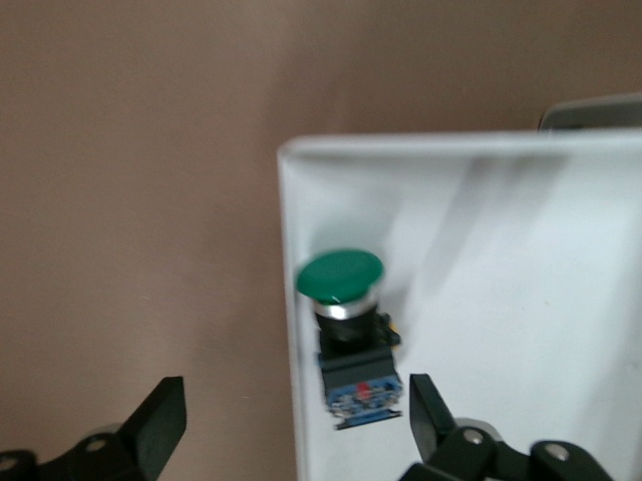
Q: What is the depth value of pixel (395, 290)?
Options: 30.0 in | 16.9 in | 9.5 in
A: 9.5 in
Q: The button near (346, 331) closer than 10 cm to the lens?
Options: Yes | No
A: No
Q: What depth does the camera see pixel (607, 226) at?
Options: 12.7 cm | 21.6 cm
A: 21.6 cm
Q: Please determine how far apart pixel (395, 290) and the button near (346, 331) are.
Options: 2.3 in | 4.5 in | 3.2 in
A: 2.3 in
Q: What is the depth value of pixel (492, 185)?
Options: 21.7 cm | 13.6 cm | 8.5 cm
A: 21.7 cm
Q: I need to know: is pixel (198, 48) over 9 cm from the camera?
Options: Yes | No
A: Yes
